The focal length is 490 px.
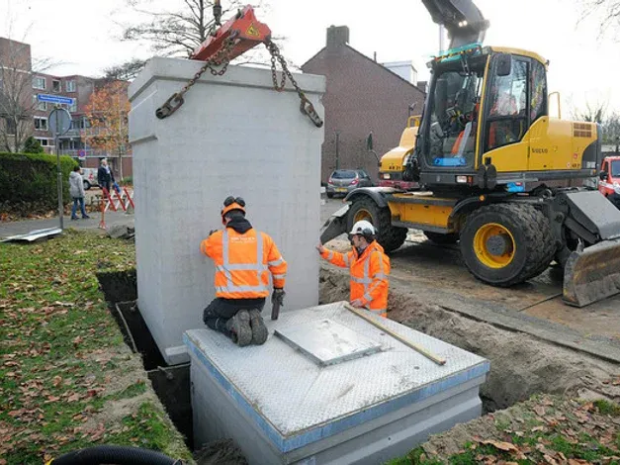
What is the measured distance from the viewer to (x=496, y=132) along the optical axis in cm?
818

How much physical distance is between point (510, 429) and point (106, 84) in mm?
34266

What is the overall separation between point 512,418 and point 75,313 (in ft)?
16.3

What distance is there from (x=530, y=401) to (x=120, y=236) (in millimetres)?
9856

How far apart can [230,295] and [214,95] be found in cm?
201

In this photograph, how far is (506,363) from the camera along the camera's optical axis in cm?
514

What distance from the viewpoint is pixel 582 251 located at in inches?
269

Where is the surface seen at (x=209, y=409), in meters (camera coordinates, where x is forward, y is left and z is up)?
(4.21, 0.87, -1.53)

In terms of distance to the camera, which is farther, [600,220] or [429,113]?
[429,113]

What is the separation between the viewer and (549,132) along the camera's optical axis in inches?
322

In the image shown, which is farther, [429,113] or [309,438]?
[429,113]

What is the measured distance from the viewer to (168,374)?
492 cm

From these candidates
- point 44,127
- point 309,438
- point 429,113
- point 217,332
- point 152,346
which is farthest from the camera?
point 44,127

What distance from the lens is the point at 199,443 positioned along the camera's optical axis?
14.9 feet

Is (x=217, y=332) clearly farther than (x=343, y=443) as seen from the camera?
Yes

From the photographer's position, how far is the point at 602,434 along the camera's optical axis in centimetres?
346

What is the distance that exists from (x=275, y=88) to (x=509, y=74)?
15.3ft

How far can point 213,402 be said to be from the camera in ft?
13.4

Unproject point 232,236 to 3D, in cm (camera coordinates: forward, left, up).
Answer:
(446, 71, -4)

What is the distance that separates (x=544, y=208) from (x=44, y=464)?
24.4ft

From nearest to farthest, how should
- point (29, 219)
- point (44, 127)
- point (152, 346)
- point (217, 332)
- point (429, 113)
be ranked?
point (217, 332) → point (152, 346) → point (429, 113) → point (29, 219) → point (44, 127)

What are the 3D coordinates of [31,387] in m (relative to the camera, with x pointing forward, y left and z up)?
(4.06, 2.35, -1.31)

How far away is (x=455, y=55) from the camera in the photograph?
8.58 meters
